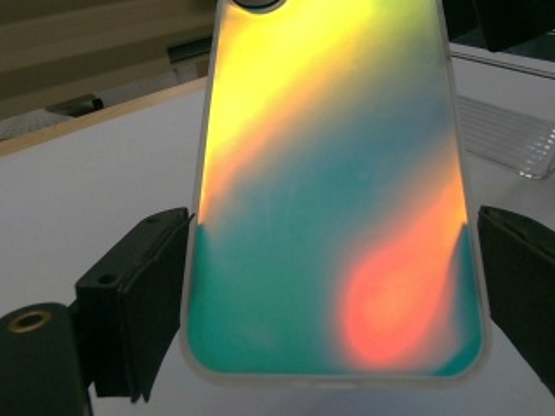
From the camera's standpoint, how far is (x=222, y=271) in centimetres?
8.5

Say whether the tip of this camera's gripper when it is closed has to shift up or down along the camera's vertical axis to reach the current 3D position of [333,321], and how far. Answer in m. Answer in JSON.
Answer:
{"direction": "down", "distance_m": 0.017}

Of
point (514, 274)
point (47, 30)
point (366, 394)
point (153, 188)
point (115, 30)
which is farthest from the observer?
point (115, 30)

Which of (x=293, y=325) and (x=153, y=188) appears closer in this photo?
(x=293, y=325)

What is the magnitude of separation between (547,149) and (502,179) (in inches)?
1.39

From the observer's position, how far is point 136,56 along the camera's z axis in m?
1.367

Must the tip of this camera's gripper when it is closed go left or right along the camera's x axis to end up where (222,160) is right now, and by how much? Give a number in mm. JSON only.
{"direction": "left", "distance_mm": 27}

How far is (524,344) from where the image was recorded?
3.03 inches

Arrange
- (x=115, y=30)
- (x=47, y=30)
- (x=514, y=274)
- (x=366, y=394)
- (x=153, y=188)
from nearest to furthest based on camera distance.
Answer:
(x=514, y=274) → (x=366, y=394) → (x=153, y=188) → (x=47, y=30) → (x=115, y=30)

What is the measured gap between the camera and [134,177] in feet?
1.024

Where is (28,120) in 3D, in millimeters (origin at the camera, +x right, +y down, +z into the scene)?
(-1045, -368, 1611)

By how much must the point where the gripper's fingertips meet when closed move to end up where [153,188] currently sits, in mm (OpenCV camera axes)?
(-110, -23, 184)

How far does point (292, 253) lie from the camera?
0.086m

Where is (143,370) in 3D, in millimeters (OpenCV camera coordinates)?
(-25, 31, 71)

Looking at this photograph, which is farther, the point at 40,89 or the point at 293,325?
the point at 40,89

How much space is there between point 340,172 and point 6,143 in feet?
1.557

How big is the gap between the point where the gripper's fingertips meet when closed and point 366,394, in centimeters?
8.7

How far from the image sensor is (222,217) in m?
0.089

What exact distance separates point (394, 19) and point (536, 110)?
8.08 inches

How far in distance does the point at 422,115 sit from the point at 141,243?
0.073 metres

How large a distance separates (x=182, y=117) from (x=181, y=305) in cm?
34.3

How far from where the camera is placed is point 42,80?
1.233 meters

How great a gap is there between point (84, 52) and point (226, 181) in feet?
4.678

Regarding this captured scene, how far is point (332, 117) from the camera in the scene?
0.095 m

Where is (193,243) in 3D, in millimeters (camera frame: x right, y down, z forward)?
(-19, 8, 88)

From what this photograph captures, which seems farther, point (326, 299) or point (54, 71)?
point (54, 71)

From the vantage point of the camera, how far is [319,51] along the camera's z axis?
10.2cm
